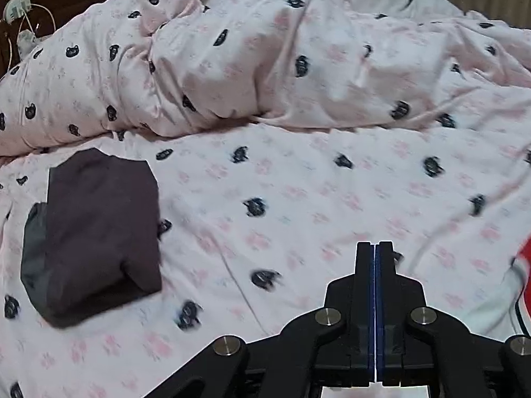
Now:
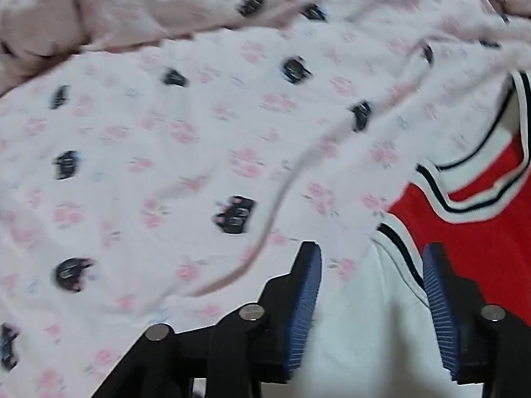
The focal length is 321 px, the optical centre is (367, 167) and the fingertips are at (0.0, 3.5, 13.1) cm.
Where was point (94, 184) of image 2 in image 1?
[280, 225]
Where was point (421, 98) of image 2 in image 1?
[521, 194]
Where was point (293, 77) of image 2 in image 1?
[430, 171]
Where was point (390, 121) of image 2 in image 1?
[497, 210]
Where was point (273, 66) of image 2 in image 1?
[416, 162]
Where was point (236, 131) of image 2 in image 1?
[390, 206]
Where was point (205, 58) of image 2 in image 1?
[365, 149]
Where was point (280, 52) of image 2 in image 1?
[421, 151]
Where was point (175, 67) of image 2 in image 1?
[344, 153]
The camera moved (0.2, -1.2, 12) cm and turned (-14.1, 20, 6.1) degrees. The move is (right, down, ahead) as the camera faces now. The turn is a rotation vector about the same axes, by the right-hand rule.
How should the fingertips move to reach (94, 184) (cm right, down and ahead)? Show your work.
Same point in image 1: (280, 225)
Lens distortion: too large to triangulate
Estimated depth: about 18.1 cm
Right of the camera: about -21.1 cm
Down from the camera: about 1.3 cm
Offset = (right, down, depth) - fingertips = (-21.1, 1.3, 18.1) - (0.0, 3.5, 13.1) = (-21.1, -2.2, 5.0) cm
Between the fingers? no
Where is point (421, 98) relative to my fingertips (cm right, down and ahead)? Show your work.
Same point in image 1: (521, 194)
Lens distortion: too large to triangulate
Estimated depth: about 31.7 cm
Right of the camera: about 5.5 cm
Down from the camera: about -7.0 cm
Offset = (right, down, depth) - fingertips = (5.5, -7.0, 31.7) - (0.0, 3.5, 13.1) = (5.5, -10.5, 18.6) cm
Between the fingers? no
